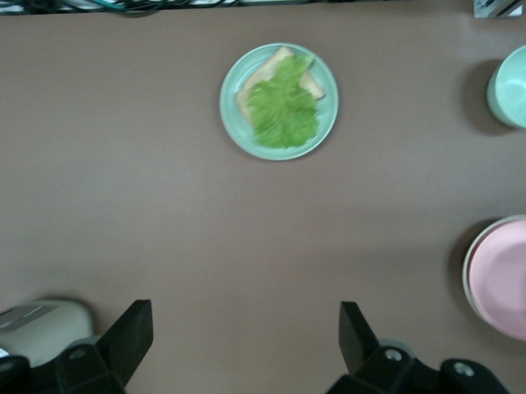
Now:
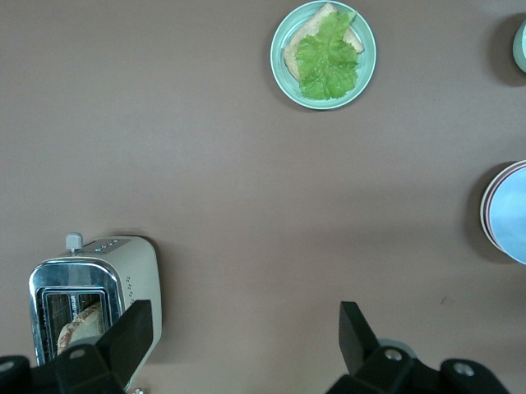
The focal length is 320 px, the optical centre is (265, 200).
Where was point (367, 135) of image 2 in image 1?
[331, 188]
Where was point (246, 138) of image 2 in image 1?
[196, 190]
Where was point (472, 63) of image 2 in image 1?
[445, 110]
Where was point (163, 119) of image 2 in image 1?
[105, 168]
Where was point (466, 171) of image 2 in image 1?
[444, 229]
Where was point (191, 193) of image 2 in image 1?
[134, 251]
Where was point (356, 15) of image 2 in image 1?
[314, 59]
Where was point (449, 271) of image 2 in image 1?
[431, 344]
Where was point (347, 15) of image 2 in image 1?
[304, 59]
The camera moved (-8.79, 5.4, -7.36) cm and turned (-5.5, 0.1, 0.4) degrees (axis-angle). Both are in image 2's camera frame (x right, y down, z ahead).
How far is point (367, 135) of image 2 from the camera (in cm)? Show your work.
Match in image 1: (331, 188)
Lens distortion: small
Without the rotation = (331, 188) rotated by (5.5, -0.1, -0.4) degrees = (331, 157)
Shift in x = 331 - 367 = -36 px
Pixels from centre = 331 - 265 = 66 px
Depth = (focal length * move right - pixels from centre * move ahead) / shift = (320 * (-8.79) - 66 * (-7.36)) / (-36) = (-2812.8 - (-485.76)) / (-36) = -2327.04 / (-36) = 64.6 cm
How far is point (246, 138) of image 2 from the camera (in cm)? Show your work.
Match in image 1: (196, 190)
Lens distortion: small
Without the rotation = (196, 190) rotated by (5.5, -0.1, -0.4) degrees = (195, 160)
Shift in x = 195 - 246 = -51 px
Pixels from centre = 195 - 265 = -70 px
Depth = (focal length * move right - pixels from centre * move ahead) / shift = (320 * (-8.79) - (-70) * (-7.36)) / (-51) = (-2812.8 - 515.2) / (-51) = -3328 / (-51) = 65.3 cm
